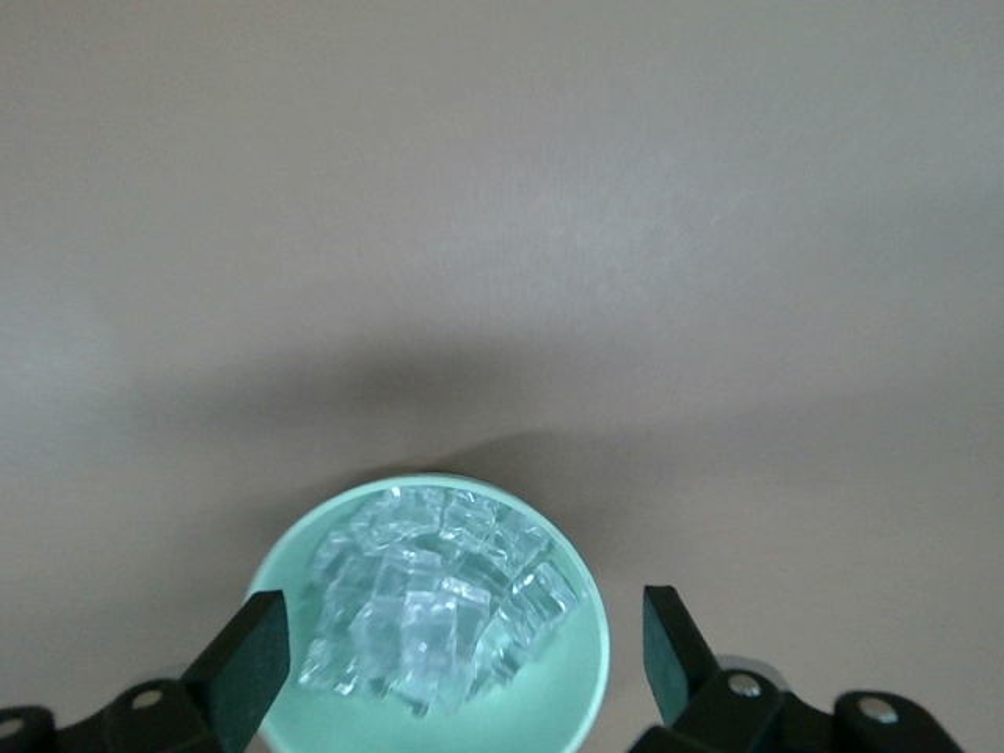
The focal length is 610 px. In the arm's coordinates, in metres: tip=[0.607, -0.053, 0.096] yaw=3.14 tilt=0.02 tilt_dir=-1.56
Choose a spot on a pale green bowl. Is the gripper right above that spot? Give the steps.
Pale green bowl: at (545, 712)
Where the gripper would land: (476, 508)
Error right in the image ≈ 0.026 m
Error up in the image ≈ -0.083 m
Image right, in the arm's axes = (cos(yaw), sin(yaw)) = (cos(3.14), sin(3.14)) = (-1.000, 0.002)
Image up, in the arm's axes = (-sin(yaw), cos(yaw)) = (-0.002, -1.000)
Move = error right · image right + error up · image up = 0.026 · (-1.000, 0.002) + (-0.083) · (-0.002, -1.000) = (-0.026, 0.083) m
Target = tip + move = (0.607, -0.053) + (-0.026, 0.083) = (0.581, 0.030) m
Distance to move = √((-0.026)² + 0.083²) = 0.087 m
Lined up (within 0.02 m)? 0.087 ≥ 0.02, so no
